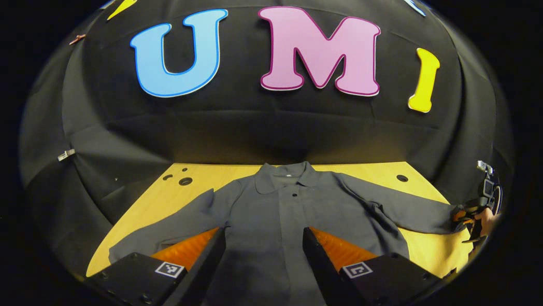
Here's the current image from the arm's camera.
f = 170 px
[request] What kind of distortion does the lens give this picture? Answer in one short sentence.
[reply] The picture has a curved, fisheye distortion with dark corners.
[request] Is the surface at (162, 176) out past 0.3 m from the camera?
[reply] yep
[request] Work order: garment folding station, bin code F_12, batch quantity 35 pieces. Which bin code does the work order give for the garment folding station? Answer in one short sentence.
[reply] The bin code is F_12.
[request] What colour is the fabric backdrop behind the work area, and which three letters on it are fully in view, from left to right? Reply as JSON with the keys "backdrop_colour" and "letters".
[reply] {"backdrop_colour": "black", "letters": ["U", "M", "I"]}
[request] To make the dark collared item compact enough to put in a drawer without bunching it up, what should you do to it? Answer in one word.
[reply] Fold
